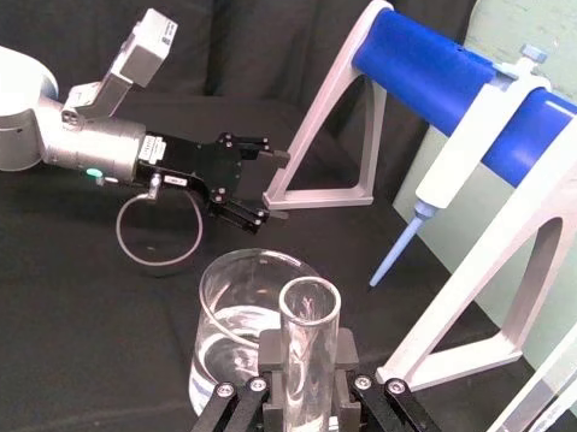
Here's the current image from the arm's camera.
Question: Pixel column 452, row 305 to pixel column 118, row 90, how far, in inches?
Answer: About 12.4 in

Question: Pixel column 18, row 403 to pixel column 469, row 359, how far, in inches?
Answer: About 15.7 in

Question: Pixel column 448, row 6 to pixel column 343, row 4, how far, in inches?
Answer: About 8.0 in

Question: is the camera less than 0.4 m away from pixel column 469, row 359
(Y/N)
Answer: N

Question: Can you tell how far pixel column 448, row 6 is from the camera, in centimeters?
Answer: About 88.3 cm

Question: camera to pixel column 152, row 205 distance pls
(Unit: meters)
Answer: About 0.573 m

